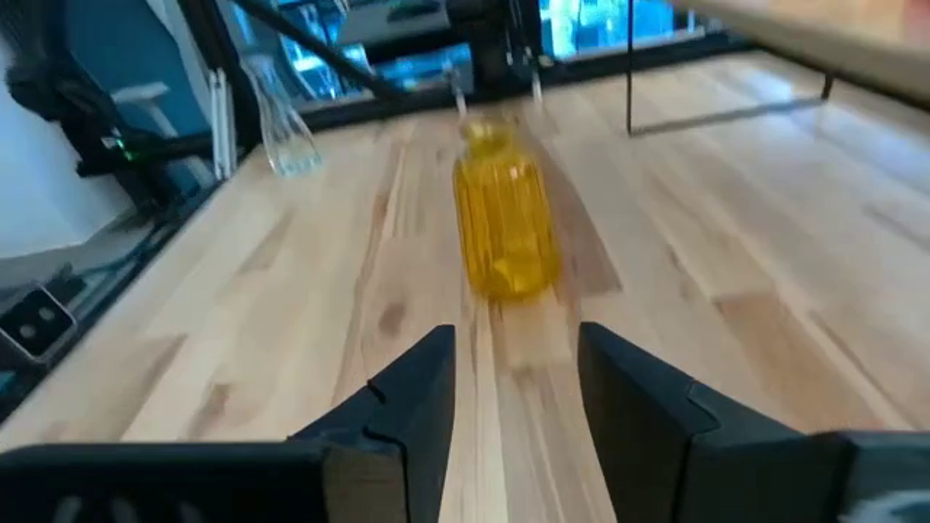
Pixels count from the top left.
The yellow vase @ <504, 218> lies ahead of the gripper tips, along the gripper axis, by 178 millimetres.
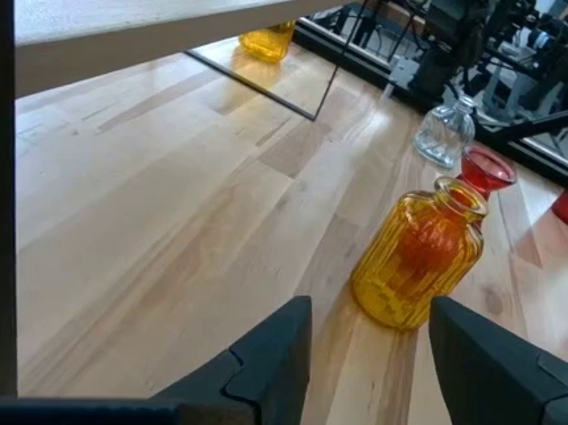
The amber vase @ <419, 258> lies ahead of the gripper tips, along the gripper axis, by 137 millimetres.
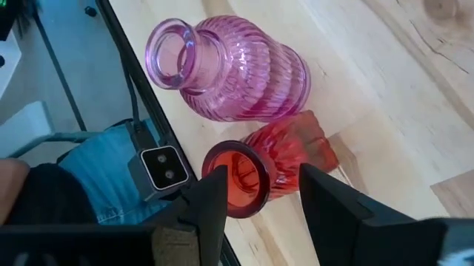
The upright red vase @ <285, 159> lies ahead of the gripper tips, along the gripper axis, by 29 millimetres.
